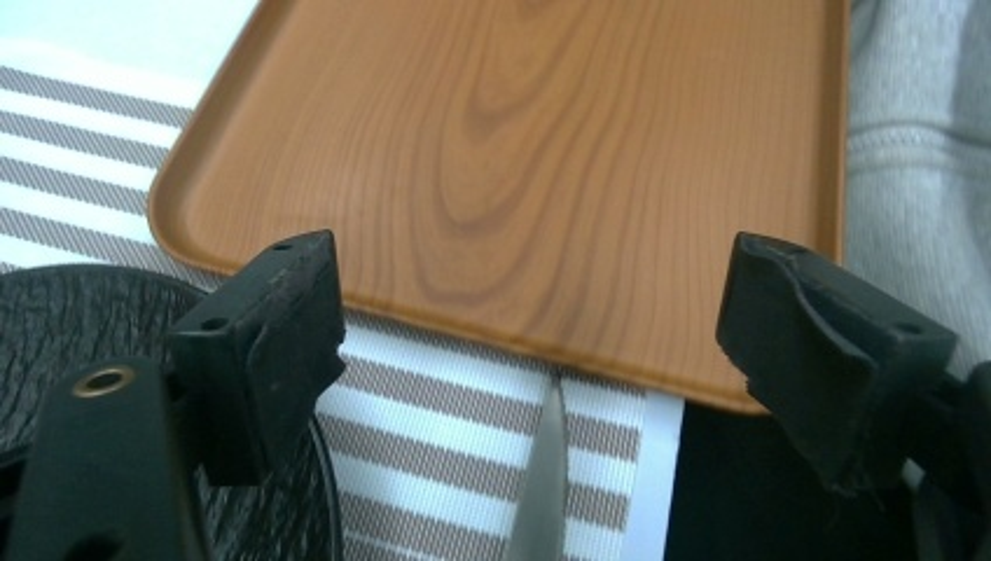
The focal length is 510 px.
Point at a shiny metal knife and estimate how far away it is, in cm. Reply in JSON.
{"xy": [538, 524], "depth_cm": 16.8}
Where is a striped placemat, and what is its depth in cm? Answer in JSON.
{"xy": [428, 412], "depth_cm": 18.3}
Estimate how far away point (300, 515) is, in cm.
15.5
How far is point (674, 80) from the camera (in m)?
0.231
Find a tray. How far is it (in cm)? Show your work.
Position in the image: (534, 150)
Edge pixels: (153, 189), (840, 207)
Apparent span = sqrt((840 - 153)**2 + (207 - 189)**2) = 687 px
Actual span ~ 27.5 cm
Depth = focal length * actual span / apparent span = 510 * 27.5 / 687 = 20.4 cm
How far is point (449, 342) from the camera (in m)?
0.192
